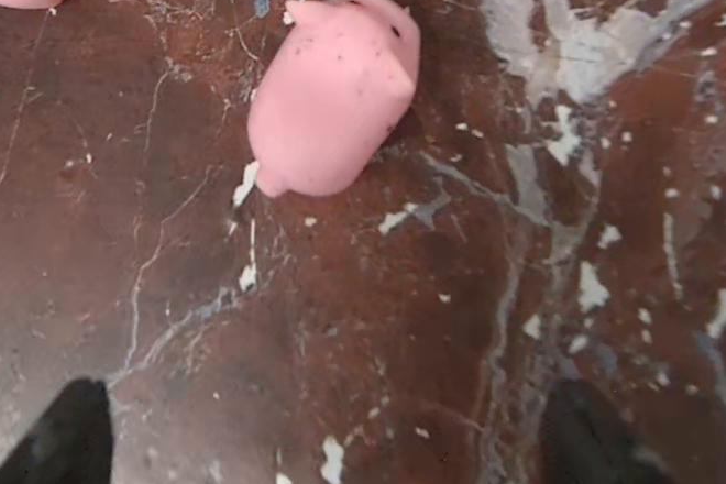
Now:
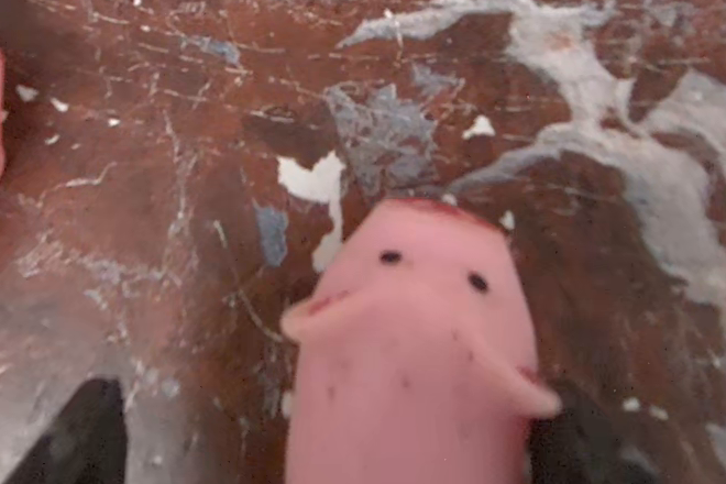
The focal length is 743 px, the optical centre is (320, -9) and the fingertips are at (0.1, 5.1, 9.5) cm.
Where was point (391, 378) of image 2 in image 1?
[330, 55]
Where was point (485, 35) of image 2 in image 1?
out of view
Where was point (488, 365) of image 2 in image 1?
[387, 61]
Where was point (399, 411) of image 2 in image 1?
[330, 72]
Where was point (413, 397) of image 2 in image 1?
[340, 67]
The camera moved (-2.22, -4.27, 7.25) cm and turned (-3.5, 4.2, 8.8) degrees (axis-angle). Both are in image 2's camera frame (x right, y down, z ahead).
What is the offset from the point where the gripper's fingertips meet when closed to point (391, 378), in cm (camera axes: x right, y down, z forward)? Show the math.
Match in image 1: (330, 55)
Lens distortion: small
Corrected for the turn = (330, 55) rotated by (3.5, -4.2, -8.8) degrees = (282, 12)
Disparity in y = 12 - 378 = -366 px
Pixels from centre = 12 - (-9) = 21 px
Depth = (focal length * move down - pixels from centre * move ahead) / disparity = (743 * (-4.27) - 21 * 7.25) / (-366) = (-3172.61 - 152.25) / (-366) = -3324.86 / (-366) = 9.1 cm
Right of the camera ~ 0.9 cm
Down from the camera ~ 4.4 cm
Offset = (right, down, depth) - fingertips = (0.9, 4.4, 9.1) - (0.1, 5.1, 9.5) = (0.8, -0.7, -0.4) cm
Would the fingertips close on that exact spot? yes
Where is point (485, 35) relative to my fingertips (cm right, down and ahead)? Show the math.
Match in image 1: out of view, so can't triangulate
Depth by eye ~ 12.3 cm
Right of the camera = (x - centre x) * depth / focal length = (485 - 320) * 12.3 / 743 = 2.7 cm
Down from the camera = (y - centre y) * depth / focal length = (35 - (-9)) * 12.3 / 743 = 0.7 cm
Offset = (right, down, depth) - fingertips = (2.7, 0.7, 12.3) - (0.1, 5.1, 9.5) = (2.6, -4.4, 2.8) cm
Would the fingertips close on that exact spot? no
